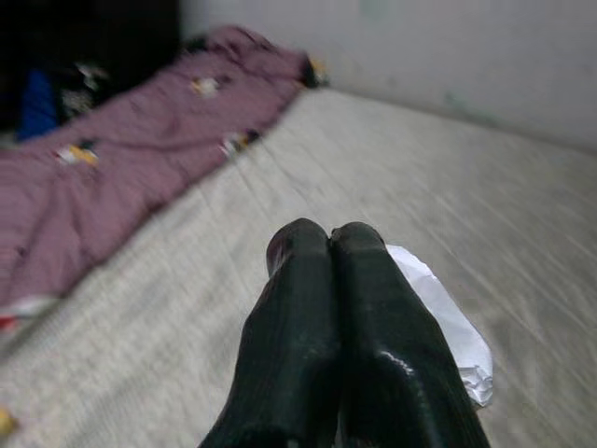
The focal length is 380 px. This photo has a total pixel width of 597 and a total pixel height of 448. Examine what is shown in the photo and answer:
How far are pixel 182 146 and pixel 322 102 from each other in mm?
497

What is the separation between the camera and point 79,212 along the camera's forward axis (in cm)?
65.3

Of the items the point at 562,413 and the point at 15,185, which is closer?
the point at 562,413

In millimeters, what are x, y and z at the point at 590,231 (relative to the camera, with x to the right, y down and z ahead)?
(603, 19, 774)

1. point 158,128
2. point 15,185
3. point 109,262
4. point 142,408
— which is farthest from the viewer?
point 158,128

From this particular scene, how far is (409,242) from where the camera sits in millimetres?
696

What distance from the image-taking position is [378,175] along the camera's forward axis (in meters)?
0.860

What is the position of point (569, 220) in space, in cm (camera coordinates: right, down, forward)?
(57.4, -0.2, 79.4)

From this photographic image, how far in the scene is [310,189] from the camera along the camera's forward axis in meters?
0.799

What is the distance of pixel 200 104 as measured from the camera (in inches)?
39.33

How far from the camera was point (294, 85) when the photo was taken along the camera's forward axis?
1.144 m

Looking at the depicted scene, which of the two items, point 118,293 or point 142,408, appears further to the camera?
point 118,293

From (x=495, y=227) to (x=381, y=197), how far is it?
0.759 feet

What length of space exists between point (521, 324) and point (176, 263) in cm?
54.6

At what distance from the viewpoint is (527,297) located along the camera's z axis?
617mm

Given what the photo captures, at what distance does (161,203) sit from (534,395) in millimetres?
656

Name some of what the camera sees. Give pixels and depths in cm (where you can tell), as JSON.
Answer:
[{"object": "grey mattress", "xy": [578, 233], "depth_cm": 76.2}, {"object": "white crumpled paper", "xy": [447, 323]}]

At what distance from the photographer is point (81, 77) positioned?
1.182 m
